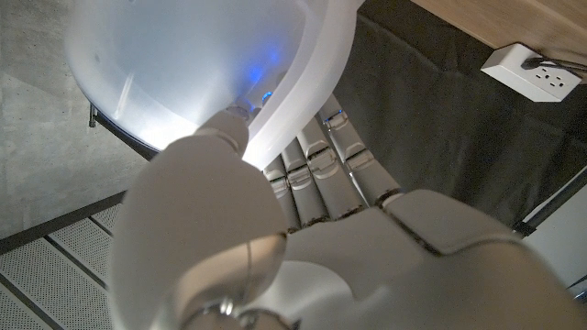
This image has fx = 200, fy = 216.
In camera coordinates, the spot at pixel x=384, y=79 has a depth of 53.7 centimeters.
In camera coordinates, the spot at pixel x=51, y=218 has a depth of 115.5 centimeters.
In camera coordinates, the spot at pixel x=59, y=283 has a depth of 97.2 centimeters.
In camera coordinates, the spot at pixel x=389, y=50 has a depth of 52.0 centimeters.
